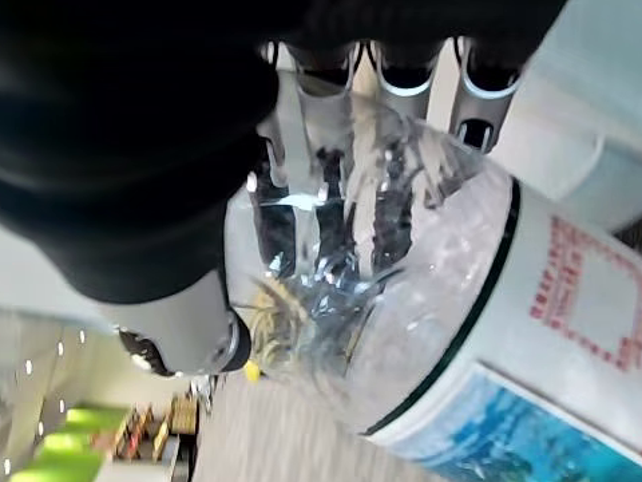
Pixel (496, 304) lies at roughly 77 mm from the camera.
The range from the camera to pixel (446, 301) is 79 mm.
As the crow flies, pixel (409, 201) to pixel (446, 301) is 22 mm.
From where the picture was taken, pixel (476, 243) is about 83 mm away.
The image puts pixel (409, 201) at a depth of 88 mm.
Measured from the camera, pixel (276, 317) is 96 mm away.
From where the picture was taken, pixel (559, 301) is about 81 mm away.
